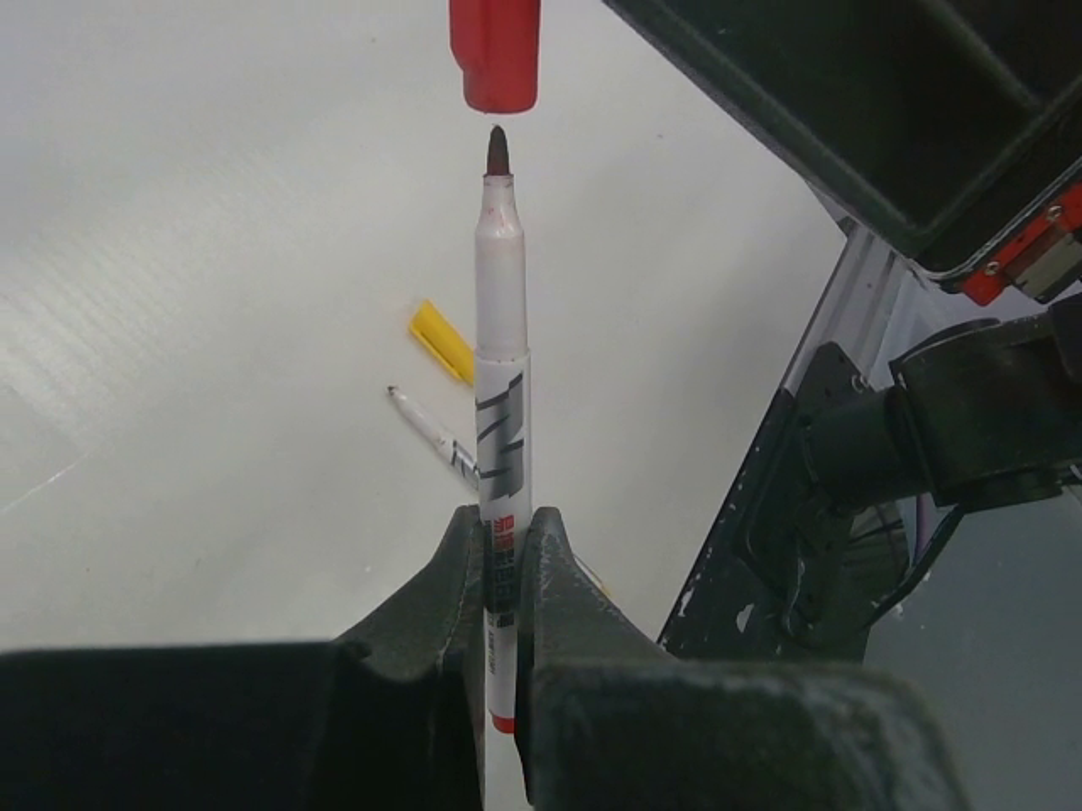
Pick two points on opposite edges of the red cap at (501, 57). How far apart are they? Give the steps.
Physical size: about 1.1 cm
Edge pixels: (455, 57), (538, 57)
Apparent size = 538 - 455 = 83 px
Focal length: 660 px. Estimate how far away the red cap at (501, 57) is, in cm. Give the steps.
Distance from the camera = focal length * physical size / apparent size = 660 * 1.1 / 83 = 8.7 cm
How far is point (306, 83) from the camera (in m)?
0.29
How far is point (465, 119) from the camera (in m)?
0.34
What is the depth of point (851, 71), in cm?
8.8
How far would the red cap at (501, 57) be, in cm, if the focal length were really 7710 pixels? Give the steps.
Distance from the camera = focal length * physical size / apparent size = 7710 * 1.1 / 83 = 102.2 cm
